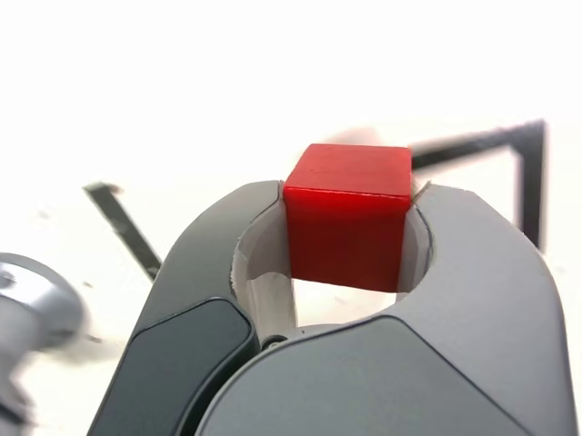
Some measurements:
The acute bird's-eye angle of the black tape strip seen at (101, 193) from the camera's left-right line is 70°.
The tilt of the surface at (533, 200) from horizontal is 0°.
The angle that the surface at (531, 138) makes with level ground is 1°.
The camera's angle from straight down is 33°.
